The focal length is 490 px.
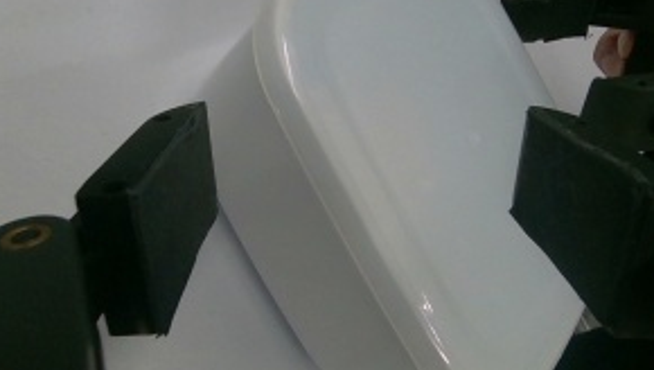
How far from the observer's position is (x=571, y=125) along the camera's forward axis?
9.1 centimetres

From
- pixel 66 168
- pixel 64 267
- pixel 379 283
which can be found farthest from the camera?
pixel 66 168

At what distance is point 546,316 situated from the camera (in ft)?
0.456

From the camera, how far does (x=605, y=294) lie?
0.079 meters

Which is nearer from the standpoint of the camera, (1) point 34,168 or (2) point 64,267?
(2) point 64,267

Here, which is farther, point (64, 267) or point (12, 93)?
point (12, 93)

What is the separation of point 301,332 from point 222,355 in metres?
0.024

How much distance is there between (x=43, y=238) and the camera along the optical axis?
2.81 inches

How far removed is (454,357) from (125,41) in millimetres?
133

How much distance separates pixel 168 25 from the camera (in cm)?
16.5

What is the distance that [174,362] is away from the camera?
139mm

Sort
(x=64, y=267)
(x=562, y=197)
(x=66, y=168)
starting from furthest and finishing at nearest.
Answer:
(x=66, y=168) → (x=562, y=197) → (x=64, y=267)

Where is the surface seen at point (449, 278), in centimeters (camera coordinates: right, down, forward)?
(3.0, 2.3, 12.1)

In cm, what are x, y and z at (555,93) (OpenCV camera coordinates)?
(16.5, -6.6, 34.5)

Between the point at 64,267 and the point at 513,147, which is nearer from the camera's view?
the point at 64,267

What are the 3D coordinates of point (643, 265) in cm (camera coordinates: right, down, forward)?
(4.7, 1.2, 7.3)

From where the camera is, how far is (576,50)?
0.386 metres

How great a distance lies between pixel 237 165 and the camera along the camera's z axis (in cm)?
13.7

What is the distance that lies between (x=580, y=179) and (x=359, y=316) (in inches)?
2.61

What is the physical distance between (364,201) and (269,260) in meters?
0.048

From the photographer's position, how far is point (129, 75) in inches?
6.00

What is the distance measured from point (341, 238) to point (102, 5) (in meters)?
0.109
